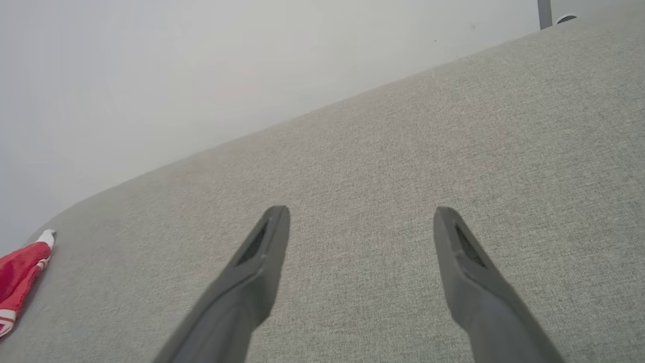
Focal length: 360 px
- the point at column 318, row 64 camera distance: 24.7 inches.
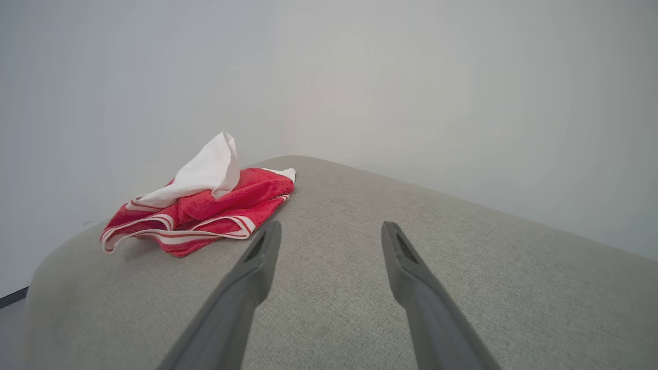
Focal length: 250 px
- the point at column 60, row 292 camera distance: 11.0 inches.
